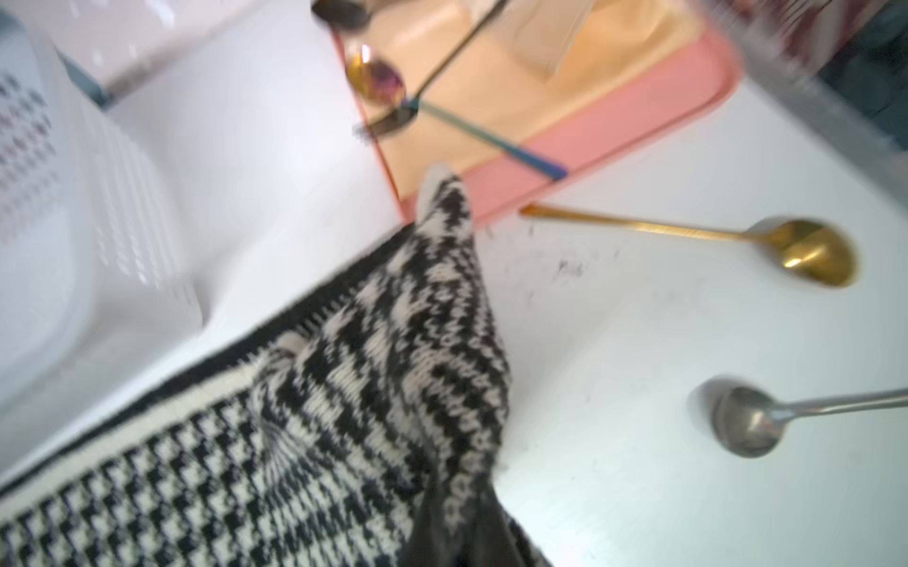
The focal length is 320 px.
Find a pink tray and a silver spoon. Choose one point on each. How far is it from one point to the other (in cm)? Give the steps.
Pink tray: pixel (695, 79), depth: about 23.6 cm
Silver spoon: pixel (752, 418), depth: about 17.7 cm
Difference in the image plane: about 21.2 cm
Depth difference = 23.6 - 17.7 = 5.9 cm
Distance = sqrt(difference in the image plane^2 + depth difference^2) = sqrt(21.2^2 + 5.9^2) = 22.0 cm
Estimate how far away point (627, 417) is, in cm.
19.6
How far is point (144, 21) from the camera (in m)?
0.369
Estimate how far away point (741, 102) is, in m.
0.232
